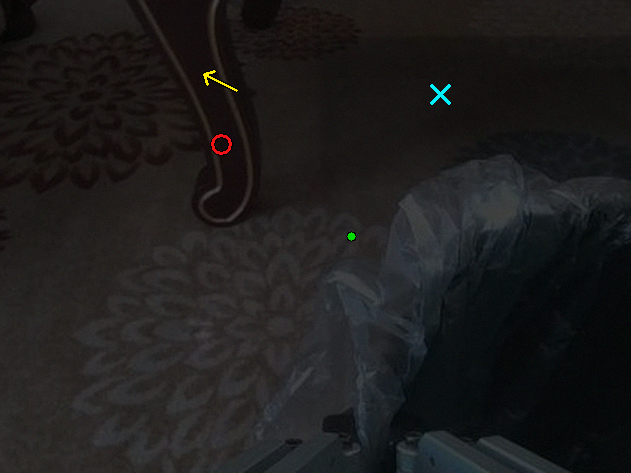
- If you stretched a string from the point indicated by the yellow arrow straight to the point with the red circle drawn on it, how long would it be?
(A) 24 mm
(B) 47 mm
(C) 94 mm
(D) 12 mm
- (C) 94 mm
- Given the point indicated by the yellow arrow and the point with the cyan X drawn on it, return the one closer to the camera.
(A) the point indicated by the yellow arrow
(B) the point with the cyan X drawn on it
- (A) the point indicated by the yellow arrow
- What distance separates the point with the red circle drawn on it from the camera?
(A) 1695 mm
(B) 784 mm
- (B) 784 mm
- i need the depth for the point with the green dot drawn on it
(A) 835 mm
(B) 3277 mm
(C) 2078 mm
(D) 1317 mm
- (A) 835 mm
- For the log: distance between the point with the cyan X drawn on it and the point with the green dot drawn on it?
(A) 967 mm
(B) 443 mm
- (B) 443 mm
